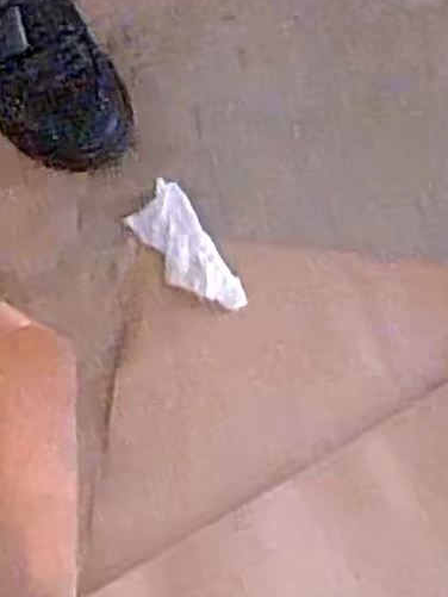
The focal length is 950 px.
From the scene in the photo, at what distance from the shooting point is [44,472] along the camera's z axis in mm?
579

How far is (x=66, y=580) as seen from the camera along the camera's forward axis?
54.4 centimetres

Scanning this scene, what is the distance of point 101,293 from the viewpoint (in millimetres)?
624

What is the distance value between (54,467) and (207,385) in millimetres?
107

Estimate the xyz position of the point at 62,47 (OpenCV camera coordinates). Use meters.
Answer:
(-0.115, -0.179, 0.658)

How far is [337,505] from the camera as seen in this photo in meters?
0.57

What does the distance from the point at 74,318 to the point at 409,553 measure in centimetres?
24.4

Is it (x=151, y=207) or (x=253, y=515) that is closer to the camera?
(x=253, y=515)

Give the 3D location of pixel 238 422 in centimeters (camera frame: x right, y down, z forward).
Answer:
(0.8, 7.5, 59.2)

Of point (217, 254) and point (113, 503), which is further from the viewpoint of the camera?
point (217, 254)

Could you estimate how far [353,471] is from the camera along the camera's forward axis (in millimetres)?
578

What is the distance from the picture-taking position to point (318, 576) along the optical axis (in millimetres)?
557

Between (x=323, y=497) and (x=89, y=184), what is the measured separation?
0.26m

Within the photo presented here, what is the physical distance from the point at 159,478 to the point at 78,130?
0.24 metres

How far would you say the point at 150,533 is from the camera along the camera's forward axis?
56.4 centimetres

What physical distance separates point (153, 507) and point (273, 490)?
7.1cm

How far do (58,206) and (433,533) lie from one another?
311mm

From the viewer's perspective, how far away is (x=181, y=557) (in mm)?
559

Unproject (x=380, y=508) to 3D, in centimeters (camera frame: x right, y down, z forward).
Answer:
(8.9, 11.9, 57.2)

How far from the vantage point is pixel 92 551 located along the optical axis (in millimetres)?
556

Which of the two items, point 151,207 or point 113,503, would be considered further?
point 151,207
